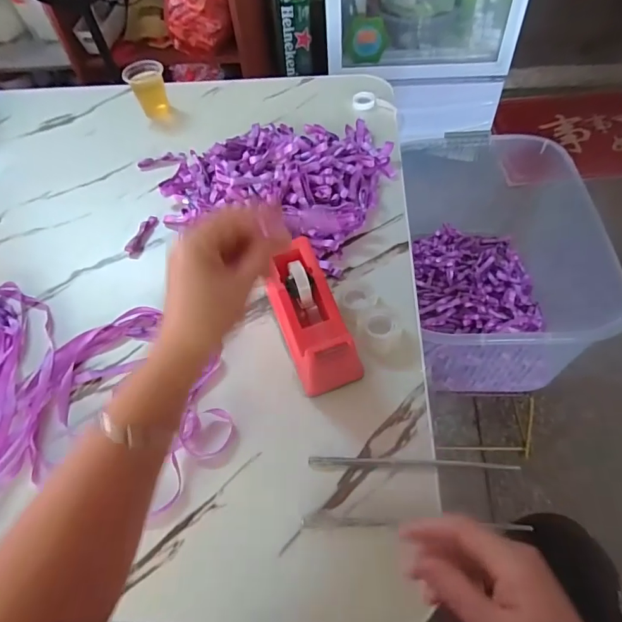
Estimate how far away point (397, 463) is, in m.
0.378
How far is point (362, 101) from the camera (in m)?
0.693
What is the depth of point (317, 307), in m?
0.393
